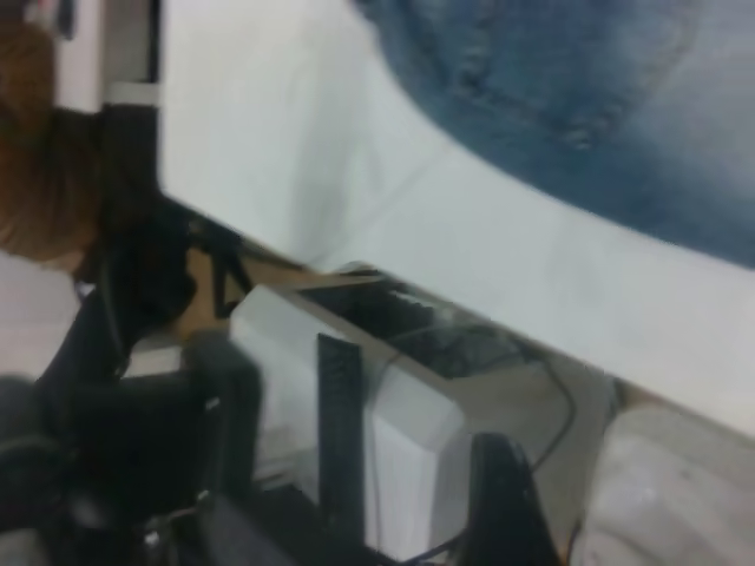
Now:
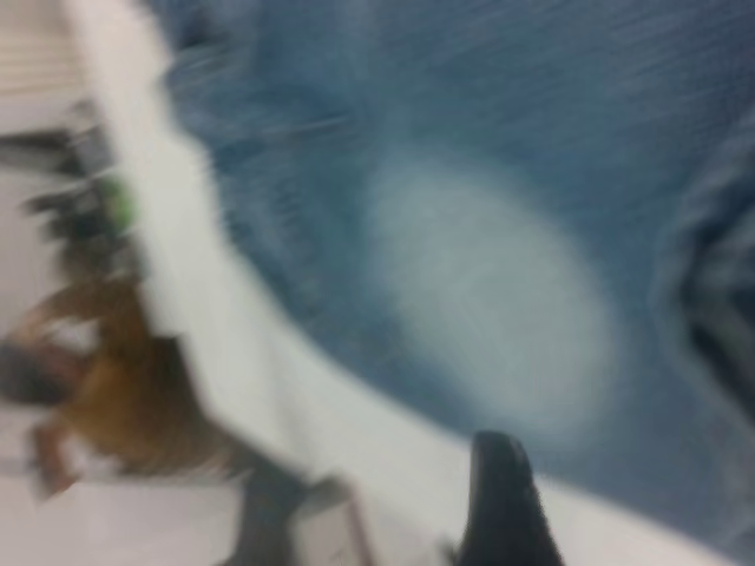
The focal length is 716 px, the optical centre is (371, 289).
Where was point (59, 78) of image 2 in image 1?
out of view
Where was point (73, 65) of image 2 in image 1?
out of view
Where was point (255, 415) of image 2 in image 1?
[244, 196]
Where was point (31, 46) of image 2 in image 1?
out of view
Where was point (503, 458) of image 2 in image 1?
on the gripper
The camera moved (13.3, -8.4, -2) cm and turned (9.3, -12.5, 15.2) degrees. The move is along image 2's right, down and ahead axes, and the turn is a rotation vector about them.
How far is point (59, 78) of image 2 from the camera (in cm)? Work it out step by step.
Same point in image 1: out of view, so can't triangulate
Depth by eye ≈ 97.0 cm
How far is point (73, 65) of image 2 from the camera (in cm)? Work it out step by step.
Same point in image 1: out of view, so can't triangulate
Depth by eye ≈ 97.4 cm
